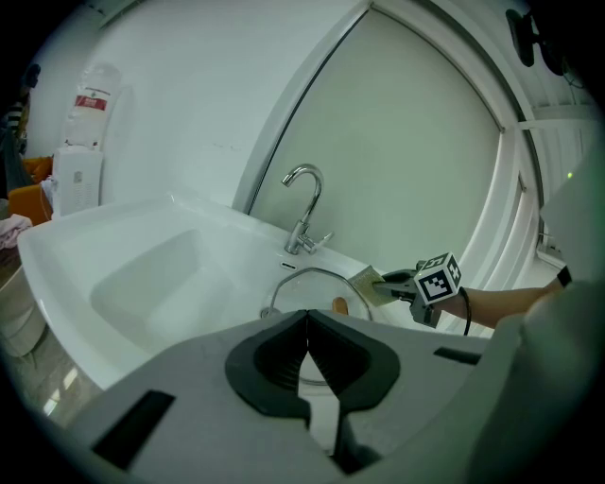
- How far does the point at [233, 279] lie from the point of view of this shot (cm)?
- 39.8 centimetres
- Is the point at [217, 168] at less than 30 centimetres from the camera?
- No
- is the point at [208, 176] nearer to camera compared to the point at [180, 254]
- No
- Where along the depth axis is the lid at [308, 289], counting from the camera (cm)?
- 44.4 centimetres
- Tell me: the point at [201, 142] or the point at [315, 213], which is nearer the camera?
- The point at [201, 142]
